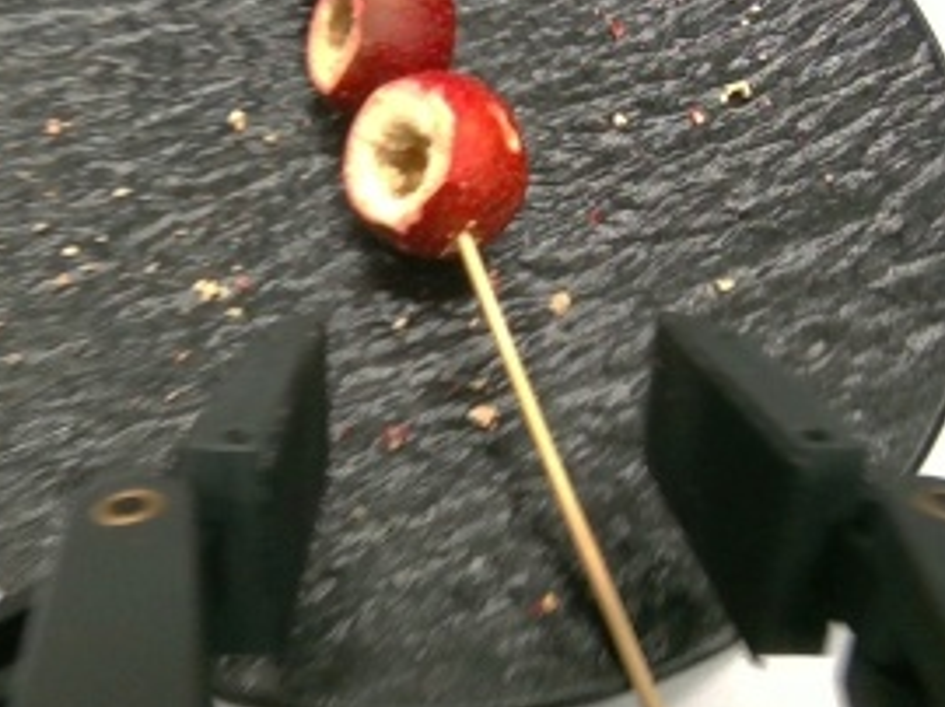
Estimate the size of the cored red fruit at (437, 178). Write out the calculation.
Actual size: about 2.9 cm
Opposite edges: (412, 79), (455, 249)
Size in the image = sqrt((455 - 412)^2 + (249 - 79)^2) = 175 px
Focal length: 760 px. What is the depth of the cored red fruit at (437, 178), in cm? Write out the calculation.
Distance from the camera = focal length * actual size / size in the image = 760 * 2.9 / 175 = 12.6 cm
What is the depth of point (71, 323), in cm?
12.9
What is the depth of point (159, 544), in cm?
6.3
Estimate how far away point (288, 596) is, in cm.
8.0
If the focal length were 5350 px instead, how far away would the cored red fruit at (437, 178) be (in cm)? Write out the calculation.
Distance from the camera = focal length * actual size / size in the image = 5350 * 2.9 / 175 = 88.7 cm
